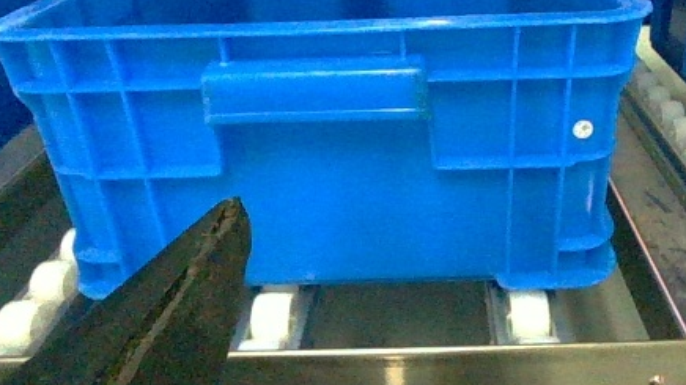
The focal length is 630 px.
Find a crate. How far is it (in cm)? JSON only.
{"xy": [431, 46], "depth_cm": 28.8}
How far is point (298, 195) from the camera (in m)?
0.33
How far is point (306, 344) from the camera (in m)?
0.36
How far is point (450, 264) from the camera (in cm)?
35.1
